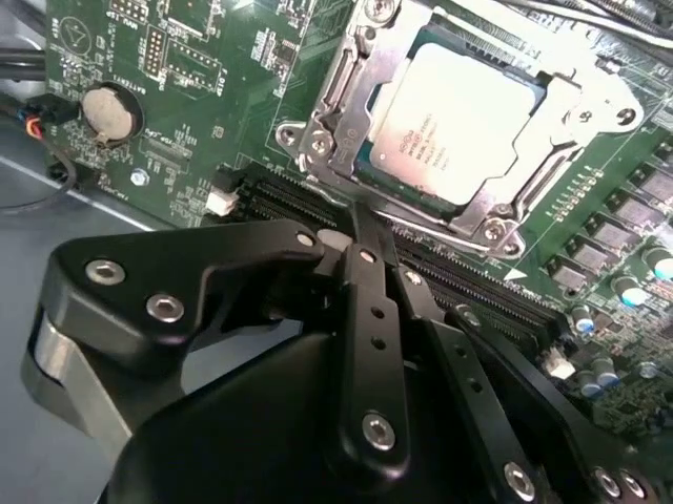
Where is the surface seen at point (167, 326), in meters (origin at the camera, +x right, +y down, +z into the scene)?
(-0.028, 0.013, 0.070)

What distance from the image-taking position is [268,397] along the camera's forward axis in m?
0.070

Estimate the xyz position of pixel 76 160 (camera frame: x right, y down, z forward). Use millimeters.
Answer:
(-113, -39, 180)

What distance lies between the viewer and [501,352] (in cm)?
11.1

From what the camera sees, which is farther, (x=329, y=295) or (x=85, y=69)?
(x=85, y=69)

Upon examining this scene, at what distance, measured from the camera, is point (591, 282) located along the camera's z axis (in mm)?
161

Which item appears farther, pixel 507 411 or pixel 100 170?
pixel 100 170

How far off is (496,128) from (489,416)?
0.089 meters

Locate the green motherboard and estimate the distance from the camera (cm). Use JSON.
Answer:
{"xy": [210, 62], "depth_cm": 14.6}

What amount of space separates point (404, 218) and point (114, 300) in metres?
0.113

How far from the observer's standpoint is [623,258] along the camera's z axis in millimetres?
153

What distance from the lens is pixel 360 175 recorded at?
152 millimetres

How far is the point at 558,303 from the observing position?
169 mm

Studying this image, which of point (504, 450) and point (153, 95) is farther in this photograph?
point (153, 95)

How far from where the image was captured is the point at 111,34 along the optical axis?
0.147 metres

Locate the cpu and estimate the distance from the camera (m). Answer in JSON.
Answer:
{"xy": [457, 122], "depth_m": 0.131}

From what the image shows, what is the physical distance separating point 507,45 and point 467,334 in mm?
85

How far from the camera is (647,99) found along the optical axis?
12.5cm

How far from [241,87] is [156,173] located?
5.6 centimetres
